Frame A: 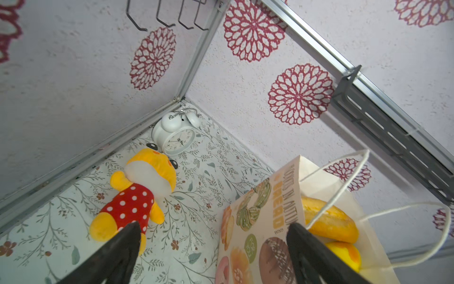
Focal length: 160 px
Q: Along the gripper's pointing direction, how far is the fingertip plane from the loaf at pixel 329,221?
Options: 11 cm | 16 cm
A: 11 cm
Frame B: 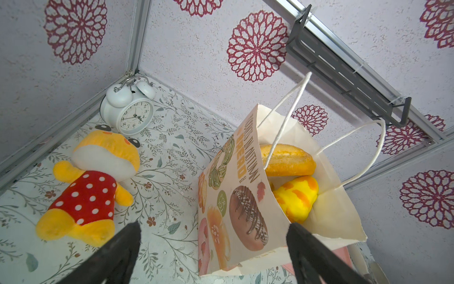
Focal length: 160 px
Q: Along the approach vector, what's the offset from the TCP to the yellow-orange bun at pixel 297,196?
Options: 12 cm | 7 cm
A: 12 cm
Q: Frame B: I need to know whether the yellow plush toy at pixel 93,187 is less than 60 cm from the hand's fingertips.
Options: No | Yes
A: Yes
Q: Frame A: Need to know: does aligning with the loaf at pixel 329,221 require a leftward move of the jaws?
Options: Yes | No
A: No
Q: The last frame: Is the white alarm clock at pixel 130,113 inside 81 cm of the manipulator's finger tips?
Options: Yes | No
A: Yes
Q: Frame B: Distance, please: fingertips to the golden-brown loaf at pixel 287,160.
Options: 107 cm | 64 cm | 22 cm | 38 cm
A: 22 cm
